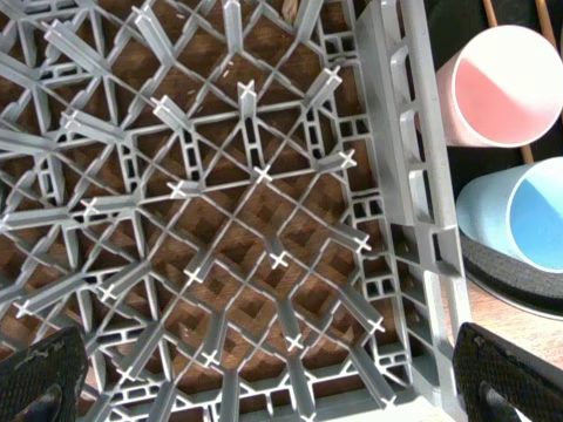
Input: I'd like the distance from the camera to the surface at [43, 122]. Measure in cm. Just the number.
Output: 29.2
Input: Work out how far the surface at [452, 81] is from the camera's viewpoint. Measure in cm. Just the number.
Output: 24.2
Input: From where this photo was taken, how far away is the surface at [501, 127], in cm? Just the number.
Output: 25.8
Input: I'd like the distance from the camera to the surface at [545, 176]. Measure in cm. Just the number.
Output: 27.7
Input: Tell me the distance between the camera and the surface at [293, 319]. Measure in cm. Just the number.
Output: 28.8
